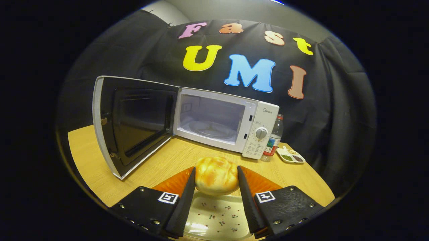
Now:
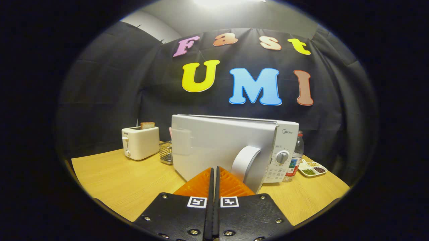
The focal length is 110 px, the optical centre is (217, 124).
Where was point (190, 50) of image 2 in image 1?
[195, 34]
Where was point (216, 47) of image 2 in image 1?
[221, 34]
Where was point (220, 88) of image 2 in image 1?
[218, 70]
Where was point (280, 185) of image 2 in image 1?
[258, 162]
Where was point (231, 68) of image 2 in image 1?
[231, 53]
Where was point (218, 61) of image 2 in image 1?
[220, 47]
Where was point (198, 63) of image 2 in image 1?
[201, 46]
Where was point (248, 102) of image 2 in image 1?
[241, 85]
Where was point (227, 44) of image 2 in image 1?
[232, 33]
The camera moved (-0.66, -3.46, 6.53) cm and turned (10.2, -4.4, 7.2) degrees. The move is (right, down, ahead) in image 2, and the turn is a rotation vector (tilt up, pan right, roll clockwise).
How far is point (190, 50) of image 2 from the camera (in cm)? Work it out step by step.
Match in image 1: (195, 34)
Lens distortion: too large to triangulate
Depth by eye ≈ 76.6 cm
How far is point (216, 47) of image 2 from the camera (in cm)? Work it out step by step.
Match in image 1: (221, 34)
Lens distortion: too large to triangulate
Depth by eye ≈ 70.7 cm
